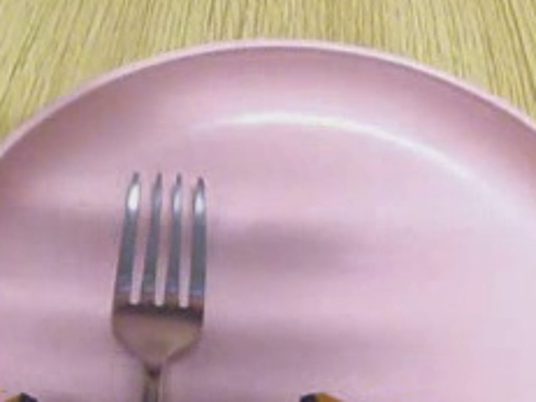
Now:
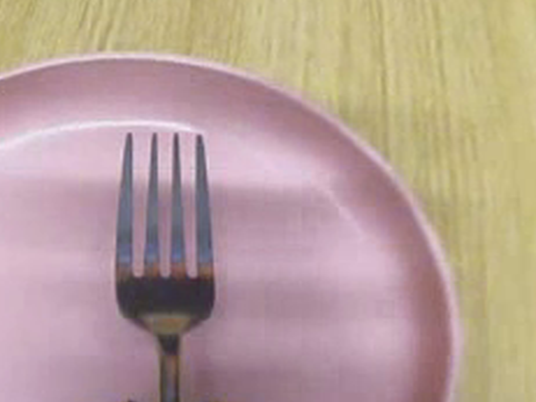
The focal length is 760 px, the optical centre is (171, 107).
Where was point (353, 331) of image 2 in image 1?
out of view
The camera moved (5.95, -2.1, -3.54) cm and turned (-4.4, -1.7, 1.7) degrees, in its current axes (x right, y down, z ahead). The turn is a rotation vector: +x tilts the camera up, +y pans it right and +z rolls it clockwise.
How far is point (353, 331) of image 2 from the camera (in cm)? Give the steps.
Same point in image 1: out of view, so can't triangulate
Depth ≈ 22.2 cm
